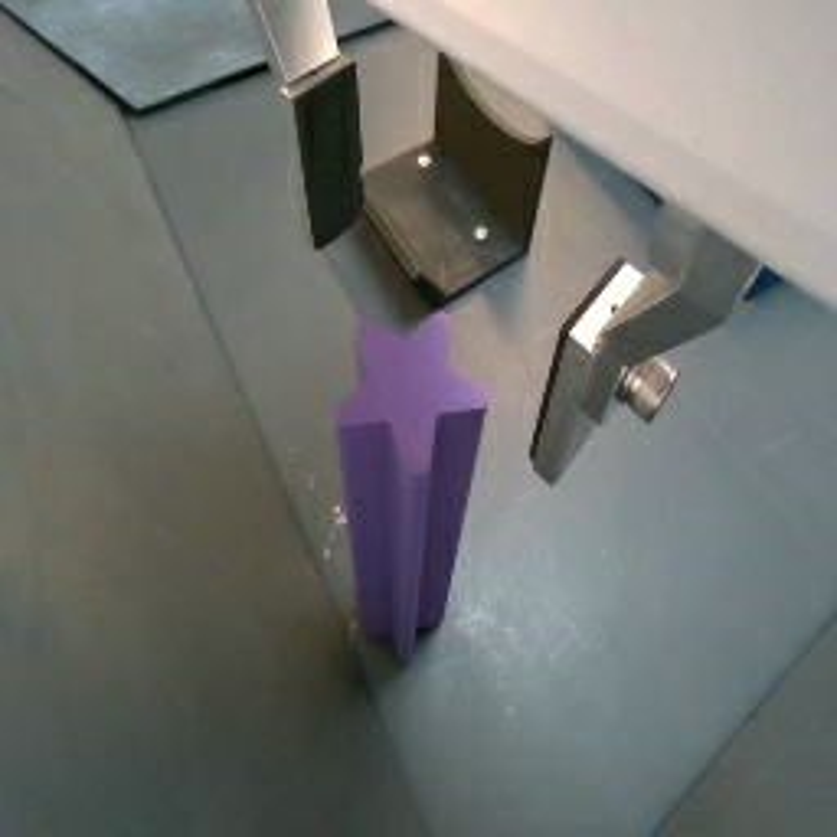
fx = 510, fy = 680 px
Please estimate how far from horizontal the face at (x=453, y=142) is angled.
88°

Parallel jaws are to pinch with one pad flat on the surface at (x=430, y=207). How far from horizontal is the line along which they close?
89°

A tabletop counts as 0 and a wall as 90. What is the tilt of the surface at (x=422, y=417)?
1°

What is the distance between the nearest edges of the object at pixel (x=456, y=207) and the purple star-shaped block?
14.2 centimeters

